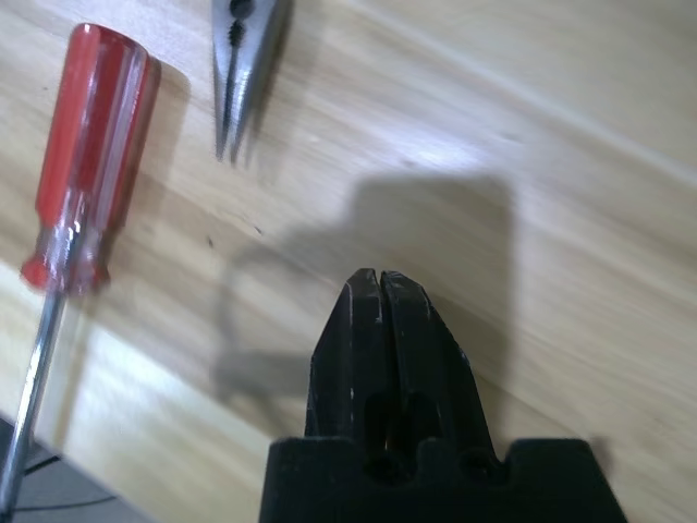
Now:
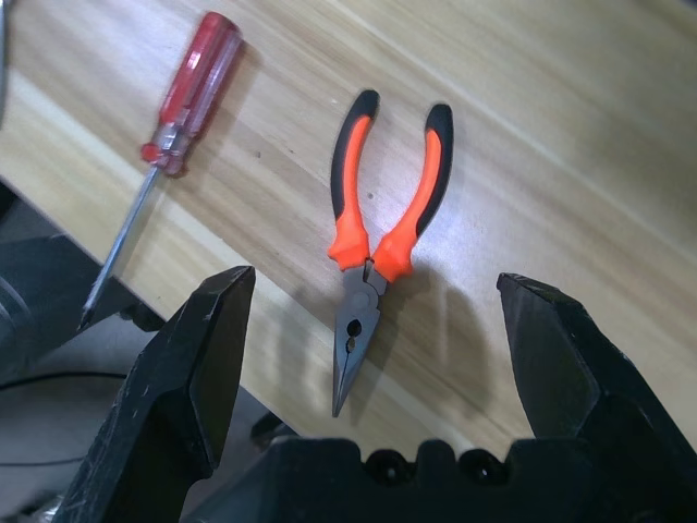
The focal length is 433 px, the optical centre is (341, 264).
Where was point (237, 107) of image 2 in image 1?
[165, 169]
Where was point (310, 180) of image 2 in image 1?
[297, 273]
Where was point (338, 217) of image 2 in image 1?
hidden
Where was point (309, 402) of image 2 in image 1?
out of view
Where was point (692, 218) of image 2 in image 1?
out of view
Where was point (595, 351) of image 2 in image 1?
on the gripper
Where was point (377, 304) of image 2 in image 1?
hidden
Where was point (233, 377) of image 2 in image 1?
on the gripper
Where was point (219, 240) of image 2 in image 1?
[175, 378]
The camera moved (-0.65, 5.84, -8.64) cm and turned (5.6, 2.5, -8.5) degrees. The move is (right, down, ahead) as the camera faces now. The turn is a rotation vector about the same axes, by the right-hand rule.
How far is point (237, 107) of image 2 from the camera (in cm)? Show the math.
Same point in image 1: (165, 169)
Lens distortion: small
Without the rotation = (165, 169) rotated by (-5.6, -2.5, 8.5) degrees = (159, 185)
Parallax in x = 159 - 237 = -78 px
Pixels from centre = 159 - 341 = -182 px
Depth = (focal length * move right - pixels from centre * move ahead) / parallax = (433 * (-0.65) - (-182) * (-8.64)) / (-78) = (-281.45 - 1572.48) / (-78) = -1853.93 / (-78) = 23.8 cm
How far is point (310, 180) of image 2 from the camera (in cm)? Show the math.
Same point in image 1: (297, 273)
Lens distortion: small
Without the rotation = (297, 273) rotated by (-5.6, -2.5, 8.5) degrees = (274, 307)
Parallax in y = 307 - 180 = 127 px
Pixels from centre = 307 - 264 = 43 px
Depth = (focal length * move down - pixels from centre * move ahead) / parallax = (433 * 5.84 - 43 * (-8.64)) / 127 = (2528.72 - (-371.52)) / 127 = 2900.24 / 127 = 22.8 cm
